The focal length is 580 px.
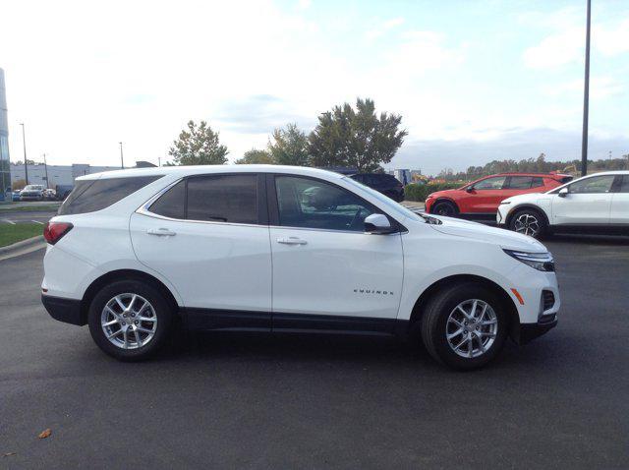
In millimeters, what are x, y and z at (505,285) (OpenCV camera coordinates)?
(1571, 416, 4793)

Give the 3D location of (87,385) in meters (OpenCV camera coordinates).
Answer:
(-1.79, 1.19, 4.60)

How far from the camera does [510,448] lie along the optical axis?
11.6ft

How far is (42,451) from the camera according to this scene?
11.6 feet

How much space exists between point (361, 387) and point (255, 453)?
1282 mm

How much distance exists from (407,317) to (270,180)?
1.68 meters

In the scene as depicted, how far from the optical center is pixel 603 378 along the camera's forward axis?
4.68 meters

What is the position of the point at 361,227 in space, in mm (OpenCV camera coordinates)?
(397, -63, 4965)

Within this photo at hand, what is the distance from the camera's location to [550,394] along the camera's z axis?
438 centimetres

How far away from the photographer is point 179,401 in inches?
169

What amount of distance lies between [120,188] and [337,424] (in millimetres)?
2922

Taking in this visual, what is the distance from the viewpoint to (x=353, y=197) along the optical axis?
5.07 meters

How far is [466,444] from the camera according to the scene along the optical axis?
3.58 meters

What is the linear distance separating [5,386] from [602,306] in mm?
6451

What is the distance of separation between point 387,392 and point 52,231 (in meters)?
3.24

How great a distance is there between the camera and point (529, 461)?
3.37m

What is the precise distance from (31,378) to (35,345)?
97 cm

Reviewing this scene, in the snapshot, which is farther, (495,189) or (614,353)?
(495,189)

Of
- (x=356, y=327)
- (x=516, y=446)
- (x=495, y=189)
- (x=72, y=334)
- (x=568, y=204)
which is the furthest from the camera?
(x=495, y=189)

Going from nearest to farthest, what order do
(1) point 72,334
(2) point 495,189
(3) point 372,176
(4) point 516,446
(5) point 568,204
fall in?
(4) point 516,446 < (1) point 72,334 < (5) point 568,204 < (2) point 495,189 < (3) point 372,176

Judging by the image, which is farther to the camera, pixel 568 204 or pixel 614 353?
pixel 568 204

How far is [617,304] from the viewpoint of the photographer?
718 cm
